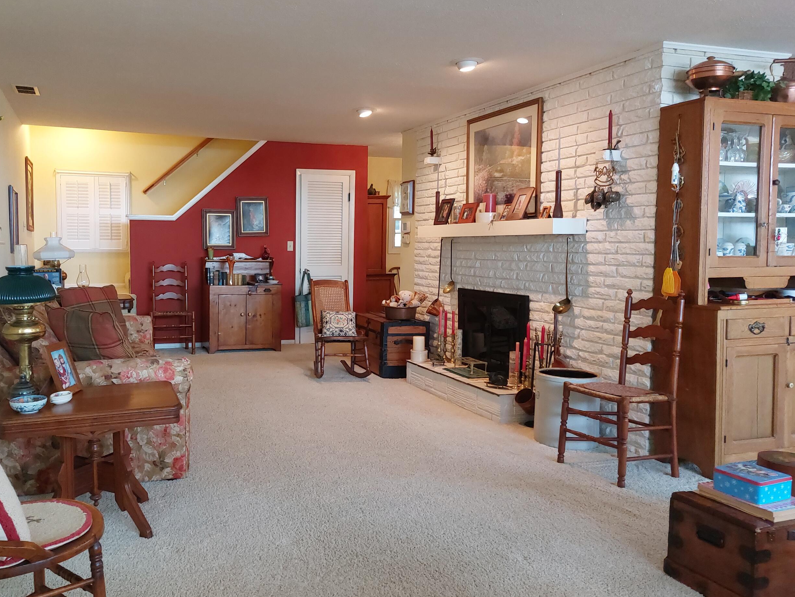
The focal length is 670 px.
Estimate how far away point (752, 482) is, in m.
2.398
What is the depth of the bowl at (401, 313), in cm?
640.5
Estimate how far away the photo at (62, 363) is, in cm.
301.6
